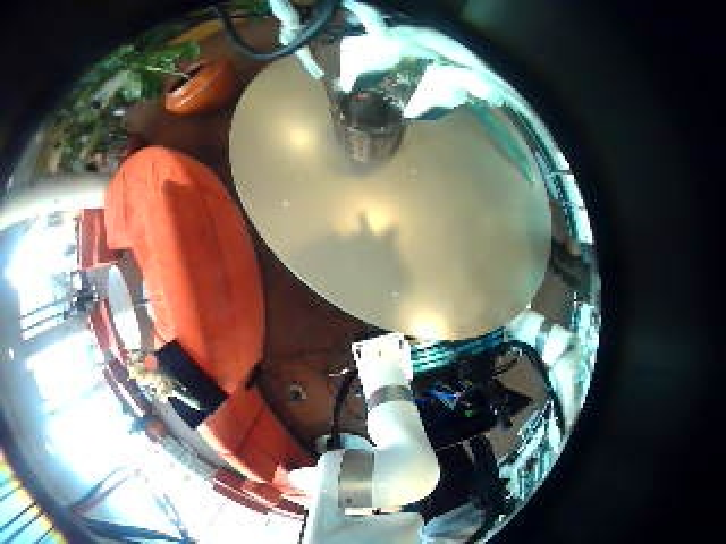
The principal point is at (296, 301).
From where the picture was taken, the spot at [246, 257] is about 983 mm away.
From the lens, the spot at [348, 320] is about 1093 mm away.
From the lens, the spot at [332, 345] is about 1164 mm away.
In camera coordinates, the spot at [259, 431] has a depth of 1251 mm.
